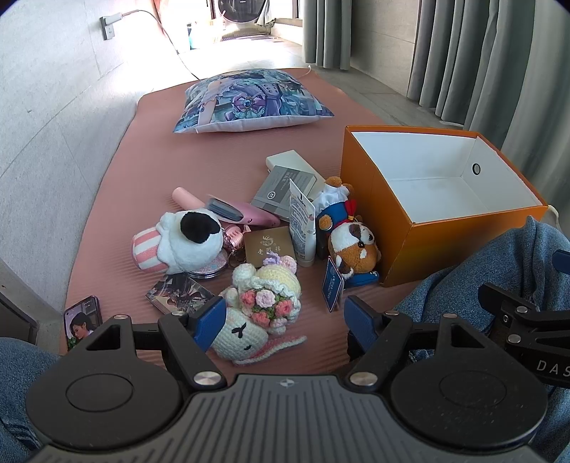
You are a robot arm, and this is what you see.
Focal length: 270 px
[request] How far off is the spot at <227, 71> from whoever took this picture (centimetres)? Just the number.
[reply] 117.7
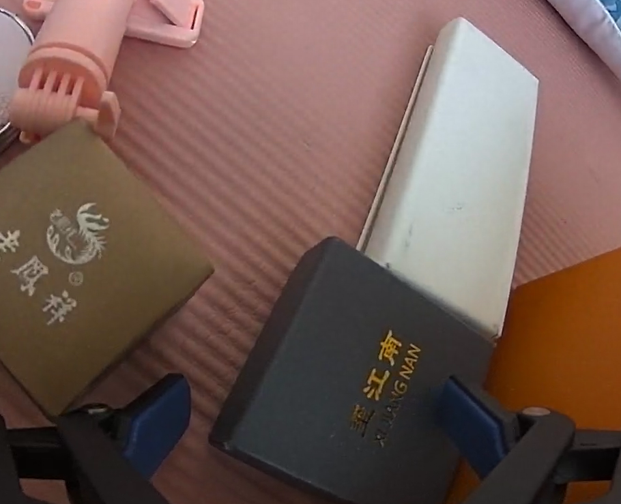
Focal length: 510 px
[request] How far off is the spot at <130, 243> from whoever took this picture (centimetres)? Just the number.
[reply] 12.4
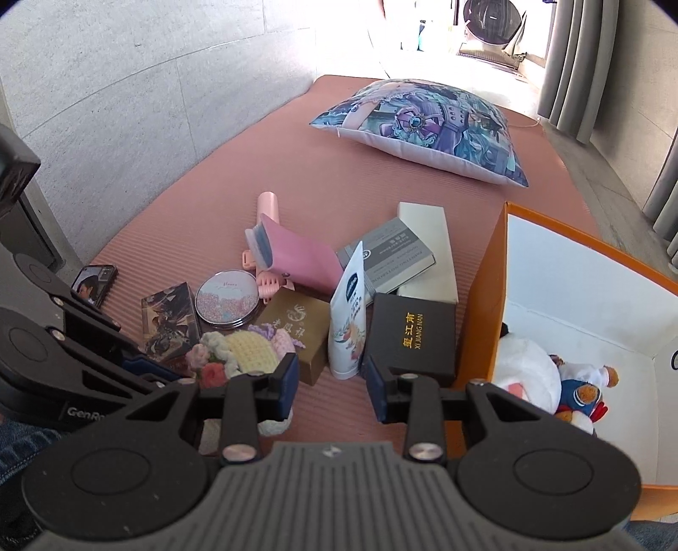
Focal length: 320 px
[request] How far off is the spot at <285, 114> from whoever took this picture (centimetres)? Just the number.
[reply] 70.1
